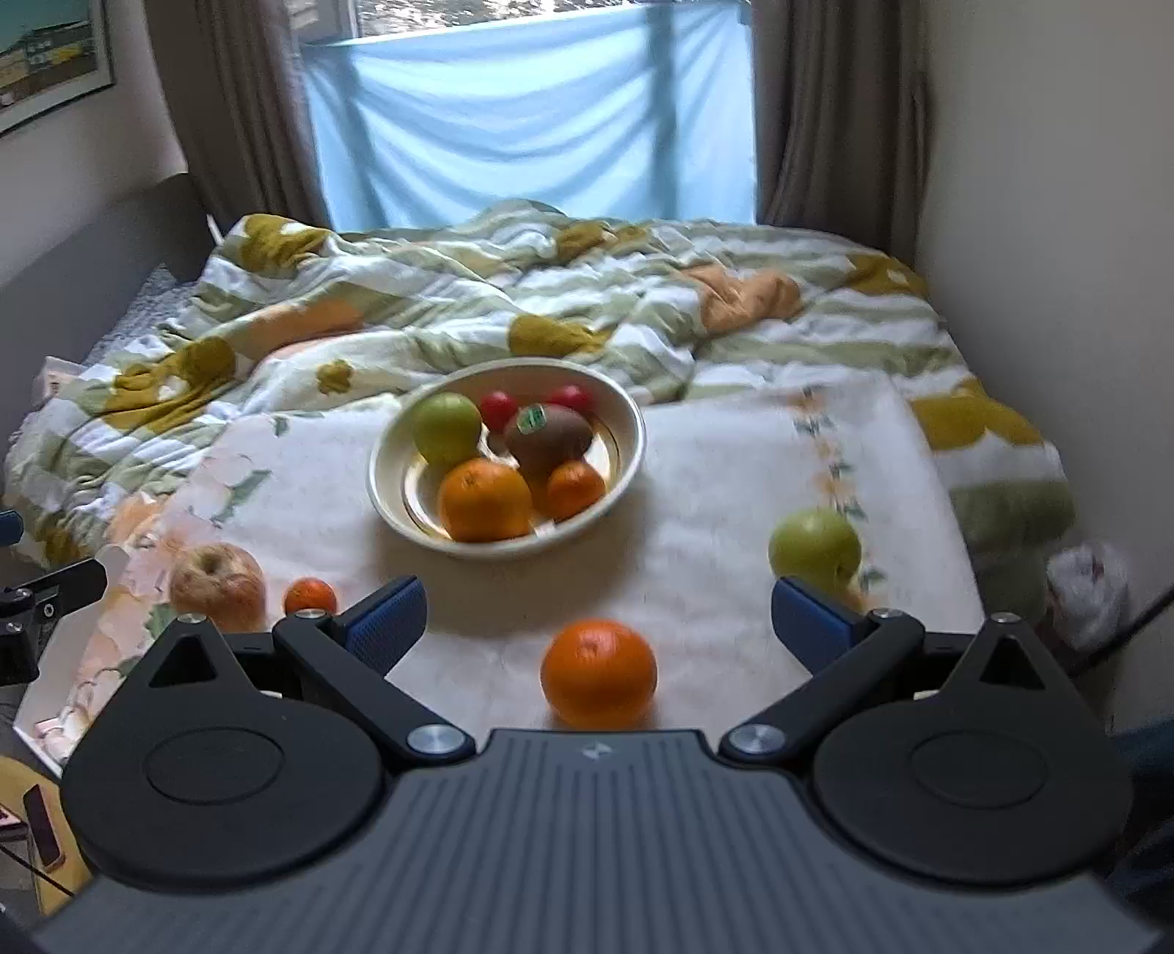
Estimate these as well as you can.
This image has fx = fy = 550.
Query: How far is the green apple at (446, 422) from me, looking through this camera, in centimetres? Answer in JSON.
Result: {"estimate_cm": 37.5}
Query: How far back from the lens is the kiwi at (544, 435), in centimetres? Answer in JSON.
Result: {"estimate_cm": 36.0}
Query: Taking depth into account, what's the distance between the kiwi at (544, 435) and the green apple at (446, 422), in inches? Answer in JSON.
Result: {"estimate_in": 2.9}
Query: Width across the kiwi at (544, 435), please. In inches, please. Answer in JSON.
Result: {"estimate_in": 2.1}
